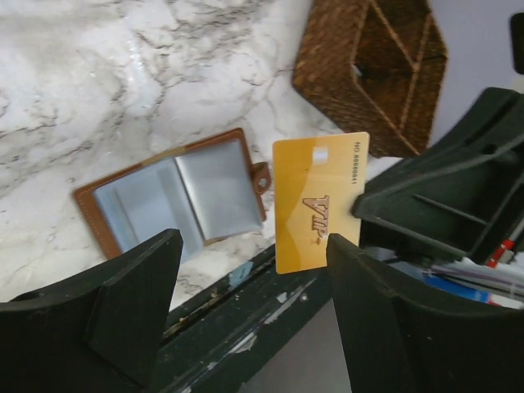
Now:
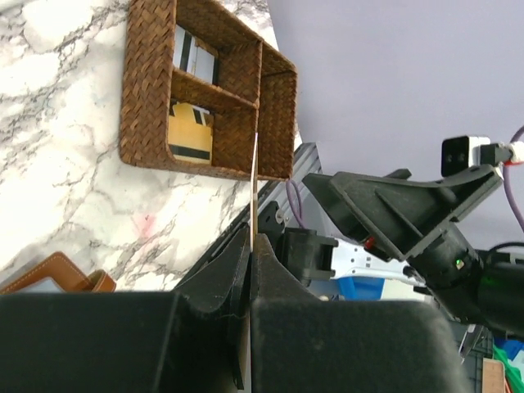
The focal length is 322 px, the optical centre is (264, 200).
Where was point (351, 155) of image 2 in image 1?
hidden
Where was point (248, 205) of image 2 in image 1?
[370, 181]
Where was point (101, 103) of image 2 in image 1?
[290, 27]
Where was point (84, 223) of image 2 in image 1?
[253, 125]
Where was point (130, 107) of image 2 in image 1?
[313, 36]
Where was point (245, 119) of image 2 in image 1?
[399, 83]
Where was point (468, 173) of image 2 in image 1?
out of view
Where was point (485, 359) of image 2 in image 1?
out of view
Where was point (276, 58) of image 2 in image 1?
[433, 38]
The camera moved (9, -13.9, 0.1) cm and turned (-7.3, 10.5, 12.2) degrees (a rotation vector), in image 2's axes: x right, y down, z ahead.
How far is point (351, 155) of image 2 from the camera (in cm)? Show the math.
In image 1: hidden, so can't triangulate
Depth by eye ≈ 72.9 cm
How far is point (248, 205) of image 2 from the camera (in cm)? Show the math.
In image 1: (370, 181)
Lens distortion: small
With the camera's turn undone = (370, 181) rotated by (7.3, -10.5, -12.2) degrees = (299, 126)
Parallax in y = 126 − 205 = -79 px
Pixels from centre = 126 − 200 = -74 px
Depth = (focal length × move down − pixels from centre × move ahead) ÷ parallax = (322 × (-13.9) − (-74) × 0.1) ÷ (-79) = (-4475.8 − (-7.4)) ÷ (-79) = -4468.4 ÷ (-79) = 56.6 cm
